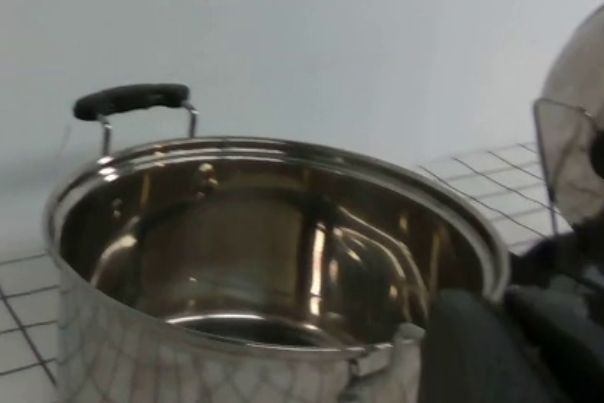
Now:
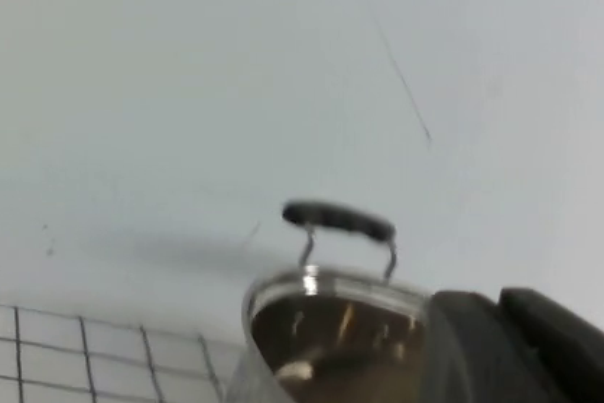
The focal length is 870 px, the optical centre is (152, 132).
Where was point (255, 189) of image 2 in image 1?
[44, 93]
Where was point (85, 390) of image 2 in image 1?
out of view
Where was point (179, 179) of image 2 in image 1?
out of view
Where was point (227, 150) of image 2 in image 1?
[0, 65]
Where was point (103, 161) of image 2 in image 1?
out of view
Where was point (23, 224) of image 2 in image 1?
out of view
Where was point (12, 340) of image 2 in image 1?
out of view
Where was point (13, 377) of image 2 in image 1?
out of view
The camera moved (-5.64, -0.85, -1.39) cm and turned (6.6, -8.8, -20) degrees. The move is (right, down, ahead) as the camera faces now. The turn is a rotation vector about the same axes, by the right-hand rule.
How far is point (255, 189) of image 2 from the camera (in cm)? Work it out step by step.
Match in image 1: (44, 93)
Lens distortion: small
With the camera's turn undone = (44, 93) rotated by (-6.6, 8.8, 20) degrees = (178, 180)
Shift in x = 178 - 255 = -77 px
Pixels from centre = 178 - 152 = 26 px
Depth = (focal length * move right - pixels from centre * move ahead) / shift = (870 * (-5.64) - 26 * (-1.39)) / (-77) = (-4906.8 - (-36.14)) / (-77) = -4870.66 / (-77) = 63.3 cm
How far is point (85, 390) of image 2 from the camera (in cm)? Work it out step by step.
Match in image 1: out of view, so can't triangulate
Depth: about 55.9 cm
